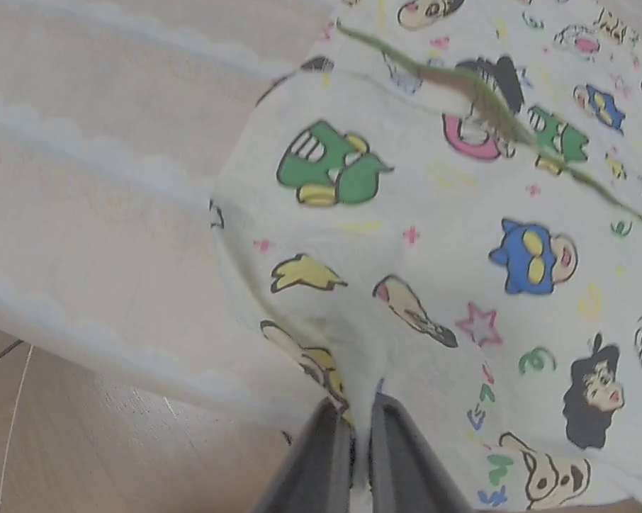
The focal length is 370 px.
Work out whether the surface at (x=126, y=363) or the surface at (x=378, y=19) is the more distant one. the surface at (x=378, y=19)
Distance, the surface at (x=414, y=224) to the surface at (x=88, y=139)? 155 mm
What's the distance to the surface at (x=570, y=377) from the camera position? 155 mm
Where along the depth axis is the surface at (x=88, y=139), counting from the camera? 153 mm
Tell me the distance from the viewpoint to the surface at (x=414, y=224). 153 mm
